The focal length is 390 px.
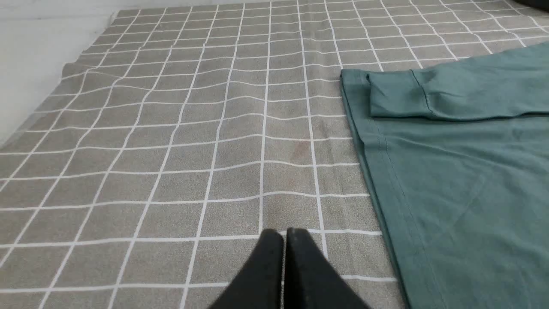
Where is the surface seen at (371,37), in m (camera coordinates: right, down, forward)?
(0.137, -0.177, 0.560)

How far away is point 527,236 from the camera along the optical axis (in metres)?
0.274

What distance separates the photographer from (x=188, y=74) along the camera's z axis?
0.506 meters

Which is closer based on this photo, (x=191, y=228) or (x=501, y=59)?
(x=191, y=228)

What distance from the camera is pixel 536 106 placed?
1.260ft

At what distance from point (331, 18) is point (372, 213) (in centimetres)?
42.4

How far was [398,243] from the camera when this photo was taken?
0.276 meters

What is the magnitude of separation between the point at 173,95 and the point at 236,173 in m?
0.174

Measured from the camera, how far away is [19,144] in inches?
16.05

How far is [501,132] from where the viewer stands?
0.360 meters

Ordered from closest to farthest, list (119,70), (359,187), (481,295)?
(481,295) < (359,187) < (119,70)

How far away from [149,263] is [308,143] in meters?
0.178

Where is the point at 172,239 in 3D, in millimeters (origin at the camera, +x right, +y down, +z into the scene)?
(-79, 61, 294)

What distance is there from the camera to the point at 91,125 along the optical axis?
1.396ft

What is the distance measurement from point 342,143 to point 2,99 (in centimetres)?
43.7

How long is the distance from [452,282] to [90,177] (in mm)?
310

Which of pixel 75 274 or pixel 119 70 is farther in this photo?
pixel 119 70

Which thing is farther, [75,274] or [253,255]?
[75,274]

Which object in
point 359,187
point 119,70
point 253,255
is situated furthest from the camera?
point 119,70

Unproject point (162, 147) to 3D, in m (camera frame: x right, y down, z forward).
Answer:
(-0.113, -0.012, 0.386)

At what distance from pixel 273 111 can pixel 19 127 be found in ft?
0.933

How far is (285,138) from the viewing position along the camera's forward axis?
1.252 ft

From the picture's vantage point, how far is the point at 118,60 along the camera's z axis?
55.5cm
